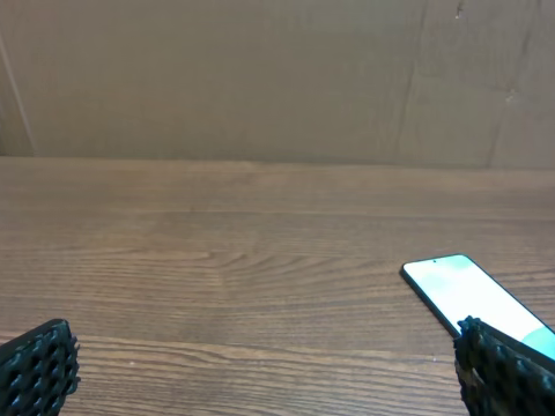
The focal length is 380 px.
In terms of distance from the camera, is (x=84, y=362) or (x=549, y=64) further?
(x=549, y=64)

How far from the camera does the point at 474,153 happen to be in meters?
0.610

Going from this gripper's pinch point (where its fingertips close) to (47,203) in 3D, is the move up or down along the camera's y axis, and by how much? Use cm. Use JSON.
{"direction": "up", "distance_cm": 3.9}

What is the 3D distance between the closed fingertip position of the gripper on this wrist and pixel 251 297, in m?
0.256

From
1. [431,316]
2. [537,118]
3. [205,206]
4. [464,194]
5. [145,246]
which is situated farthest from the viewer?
[537,118]

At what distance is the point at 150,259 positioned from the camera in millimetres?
392

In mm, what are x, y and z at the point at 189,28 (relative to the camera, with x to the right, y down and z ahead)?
(-130, -264, 543)

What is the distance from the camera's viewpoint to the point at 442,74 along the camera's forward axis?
1.819 ft

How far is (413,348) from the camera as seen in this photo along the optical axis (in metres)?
0.302

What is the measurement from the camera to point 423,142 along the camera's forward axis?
60.6cm

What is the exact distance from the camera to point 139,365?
0.280 metres

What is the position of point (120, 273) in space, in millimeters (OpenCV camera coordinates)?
(-158, 66, 371)

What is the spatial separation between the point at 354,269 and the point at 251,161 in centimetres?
30.9

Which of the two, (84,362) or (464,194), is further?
(464,194)

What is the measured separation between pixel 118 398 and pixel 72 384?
0.640ft

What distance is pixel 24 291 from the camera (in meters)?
0.345

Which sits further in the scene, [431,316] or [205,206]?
[205,206]

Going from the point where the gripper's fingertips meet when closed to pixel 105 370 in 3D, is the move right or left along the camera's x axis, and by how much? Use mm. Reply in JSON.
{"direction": "left", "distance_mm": 123}

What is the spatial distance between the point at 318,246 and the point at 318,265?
33 millimetres

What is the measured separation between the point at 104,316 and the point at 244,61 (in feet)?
1.343

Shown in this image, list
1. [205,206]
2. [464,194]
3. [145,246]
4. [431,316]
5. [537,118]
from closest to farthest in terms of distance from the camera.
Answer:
[431,316] < [145,246] < [205,206] < [464,194] < [537,118]

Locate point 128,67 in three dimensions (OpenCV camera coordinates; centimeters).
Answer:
(-23.5, -22.2, 57.9)

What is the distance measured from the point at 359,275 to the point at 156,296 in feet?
0.645

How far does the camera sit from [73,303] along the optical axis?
334 millimetres

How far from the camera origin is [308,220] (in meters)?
0.466

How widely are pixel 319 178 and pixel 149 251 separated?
0.909 ft

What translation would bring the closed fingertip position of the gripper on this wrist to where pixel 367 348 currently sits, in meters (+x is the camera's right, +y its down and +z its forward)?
(0.077, 0.077, 0.205)
